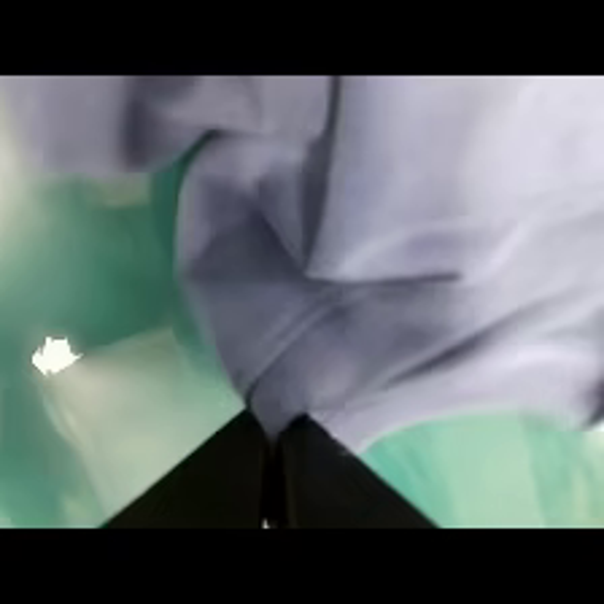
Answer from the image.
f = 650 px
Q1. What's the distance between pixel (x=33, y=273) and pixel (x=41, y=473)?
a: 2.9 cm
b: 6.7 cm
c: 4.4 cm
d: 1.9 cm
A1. b

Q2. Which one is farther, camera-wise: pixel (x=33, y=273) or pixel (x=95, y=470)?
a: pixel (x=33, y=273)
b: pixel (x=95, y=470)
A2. b

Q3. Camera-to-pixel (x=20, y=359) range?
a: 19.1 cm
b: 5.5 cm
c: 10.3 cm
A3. a

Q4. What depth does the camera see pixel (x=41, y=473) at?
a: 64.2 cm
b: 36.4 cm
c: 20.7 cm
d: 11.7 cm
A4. c

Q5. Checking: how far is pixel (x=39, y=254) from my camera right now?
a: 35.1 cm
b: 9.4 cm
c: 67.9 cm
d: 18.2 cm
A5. d

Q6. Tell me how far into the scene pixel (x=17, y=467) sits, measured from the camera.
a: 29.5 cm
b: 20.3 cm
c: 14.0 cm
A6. b

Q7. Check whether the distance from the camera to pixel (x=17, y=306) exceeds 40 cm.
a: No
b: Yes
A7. a

